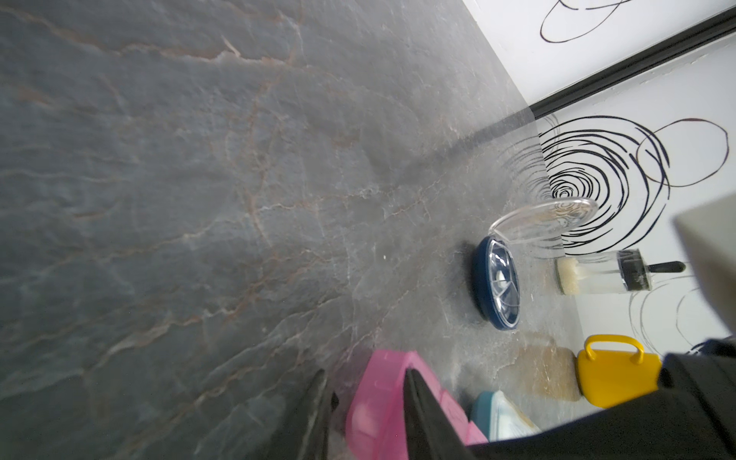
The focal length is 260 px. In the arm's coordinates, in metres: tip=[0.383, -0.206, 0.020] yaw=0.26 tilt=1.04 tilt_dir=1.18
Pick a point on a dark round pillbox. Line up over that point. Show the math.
Dark round pillbox: at (496, 282)
Going straight down, the gripper lands at: (339, 372)
Error right in the image: about 0.147 m
Error up in the image: about 0.044 m
Image right, in the arm's axes = (cos(yaw), sin(yaw)) = (cos(0.26), sin(0.26)) = (0.966, 0.257)
Image up, in the arm's axes = (-sin(yaw), cos(yaw)) = (-0.257, 0.966)
Move = error right * image right + error up * image up = 0.147 * (0.966, 0.257) + 0.044 * (-0.257, 0.966) = (0.131, 0.080) m
Goal = tip + move = (0.383, -0.206) + (0.131, 0.080) = (0.514, -0.126) m
Length of the move = sqrt(0.131^2 + 0.080^2) = 0.153 m
Lined up to begin with (within 0.02 m)? 0.153 >= 0.02, so no
